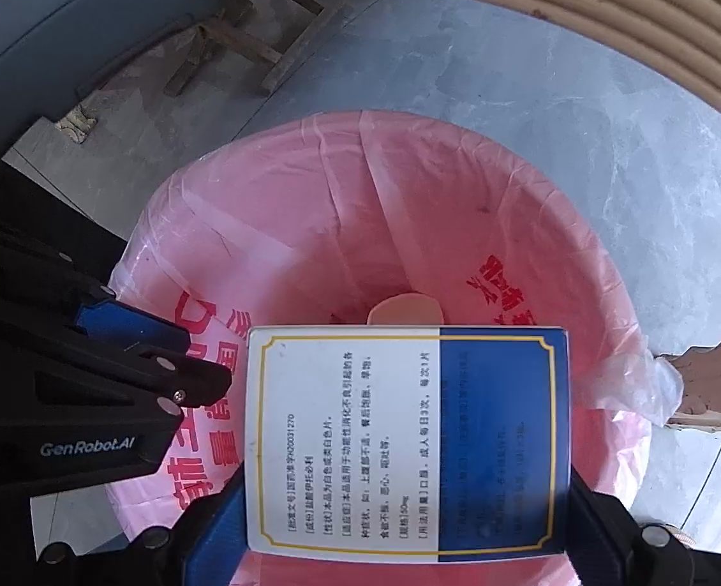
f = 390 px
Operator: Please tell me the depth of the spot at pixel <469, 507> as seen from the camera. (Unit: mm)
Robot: The estimated depth of the spot at pixel <469, 507> from the camera is 80 mm.
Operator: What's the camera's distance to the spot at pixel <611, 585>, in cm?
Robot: From the lens, the spot at pixel <611, 585> is about 4.9 cm away.
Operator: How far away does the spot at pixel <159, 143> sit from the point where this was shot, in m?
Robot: The spot at pixel <159, 143> appears at a camera distance of 0.605 m.
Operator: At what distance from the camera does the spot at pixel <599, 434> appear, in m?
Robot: The spot at pixel <599, 434> is at a depth of 0.120 m.
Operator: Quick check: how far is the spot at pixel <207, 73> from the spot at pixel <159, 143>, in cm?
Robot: The real-world distance between the spot at pixel <207, 73> and the spot at pixel <159, 143> is approximately 16.9 cm.
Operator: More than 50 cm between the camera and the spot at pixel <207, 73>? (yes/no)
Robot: yes
